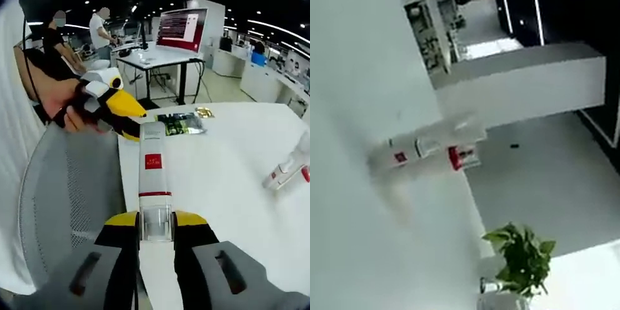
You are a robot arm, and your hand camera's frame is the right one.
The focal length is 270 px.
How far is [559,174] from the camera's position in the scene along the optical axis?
3294 millimetres

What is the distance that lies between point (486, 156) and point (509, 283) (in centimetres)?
267.7

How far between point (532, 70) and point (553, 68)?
240mm

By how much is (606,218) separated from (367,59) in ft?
10.085

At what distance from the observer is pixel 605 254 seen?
244.2cm

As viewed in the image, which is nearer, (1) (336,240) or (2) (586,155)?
(1) (336,240)

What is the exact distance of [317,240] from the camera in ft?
0.741

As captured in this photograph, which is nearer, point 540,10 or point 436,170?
point 436,170

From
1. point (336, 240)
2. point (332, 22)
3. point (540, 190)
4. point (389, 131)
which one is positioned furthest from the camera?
point (540, 190)

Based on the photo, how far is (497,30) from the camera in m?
5.759

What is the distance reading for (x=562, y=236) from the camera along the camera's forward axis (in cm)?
270.4

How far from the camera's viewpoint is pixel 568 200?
9.852 ft

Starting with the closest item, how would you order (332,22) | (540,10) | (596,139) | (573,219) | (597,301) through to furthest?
(332,22)
(597,301)
(573,219)
(596,139)
(540,10)

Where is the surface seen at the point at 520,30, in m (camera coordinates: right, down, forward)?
(1.215, -2.940, 5.584)

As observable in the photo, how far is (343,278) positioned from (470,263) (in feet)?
2.626

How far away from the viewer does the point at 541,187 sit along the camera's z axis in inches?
125.62

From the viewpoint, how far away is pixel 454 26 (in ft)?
15.127

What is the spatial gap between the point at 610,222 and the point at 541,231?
33.68 inches

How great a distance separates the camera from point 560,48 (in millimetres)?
3012

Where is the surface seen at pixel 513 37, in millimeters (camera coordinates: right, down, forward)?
(1076, -2852, 5791)

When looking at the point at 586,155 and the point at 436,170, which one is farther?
the point at 586,155

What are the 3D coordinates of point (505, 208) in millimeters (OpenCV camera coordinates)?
(488, 636, 3100)

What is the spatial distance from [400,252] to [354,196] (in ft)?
0.466
